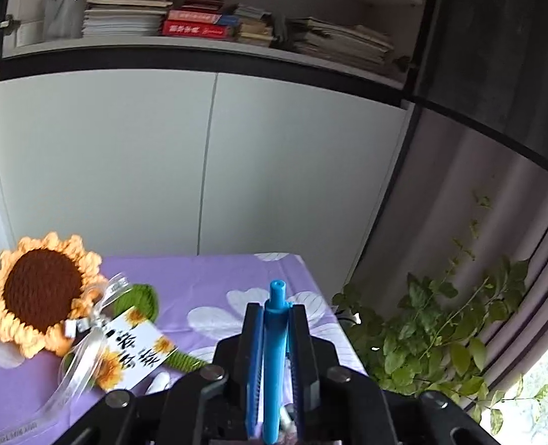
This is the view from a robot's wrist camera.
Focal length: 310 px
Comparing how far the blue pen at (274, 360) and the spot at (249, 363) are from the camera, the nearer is the spot at (249, 363).
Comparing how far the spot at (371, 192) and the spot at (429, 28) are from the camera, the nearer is the spot at (429, 28).
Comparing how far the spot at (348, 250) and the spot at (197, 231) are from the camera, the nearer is the spot at (197, 231).
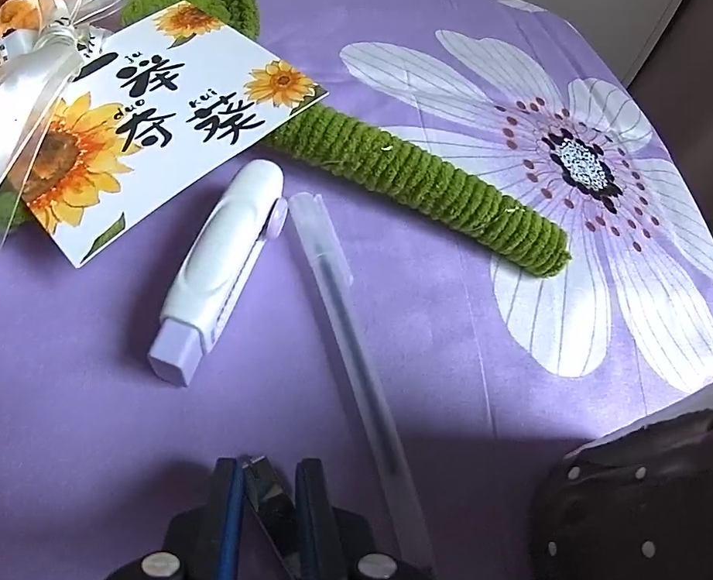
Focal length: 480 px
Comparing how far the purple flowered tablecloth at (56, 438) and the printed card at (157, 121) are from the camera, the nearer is the purple flowered tablecloth.
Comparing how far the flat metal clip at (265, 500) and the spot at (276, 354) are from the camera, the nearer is the flat metal clip at (265, 500).
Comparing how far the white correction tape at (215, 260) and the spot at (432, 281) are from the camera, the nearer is the white correction tape at (215, 260).
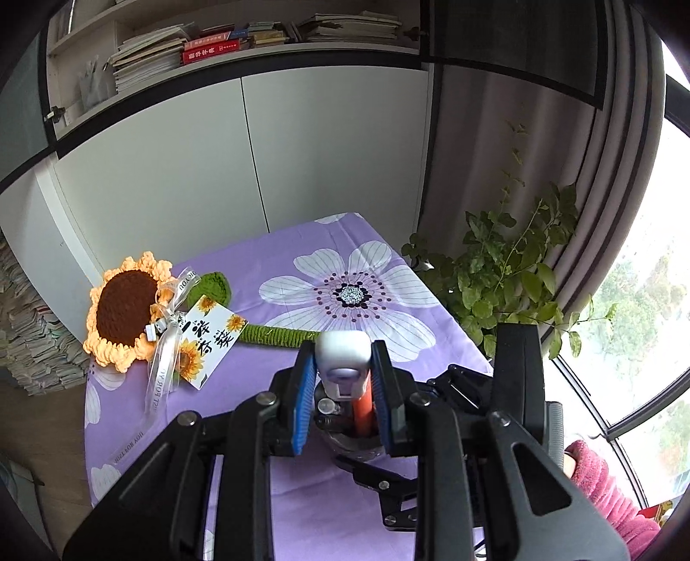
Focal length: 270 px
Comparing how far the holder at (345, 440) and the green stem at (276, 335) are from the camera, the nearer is the holder.
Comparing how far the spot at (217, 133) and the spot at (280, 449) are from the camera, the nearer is the spot at (280, 449).
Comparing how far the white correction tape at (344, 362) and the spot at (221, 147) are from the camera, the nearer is the white correction tape at (344, 362).
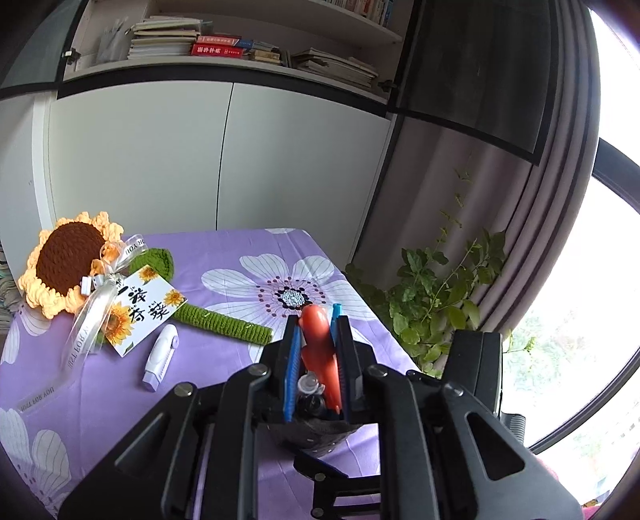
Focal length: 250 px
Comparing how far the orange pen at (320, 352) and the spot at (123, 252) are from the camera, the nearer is the orange pen at (320, 352).
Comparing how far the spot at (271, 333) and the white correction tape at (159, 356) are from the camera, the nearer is the white correction tape at (159, 356).
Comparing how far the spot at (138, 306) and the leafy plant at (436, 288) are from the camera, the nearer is the spot at (138, 306).
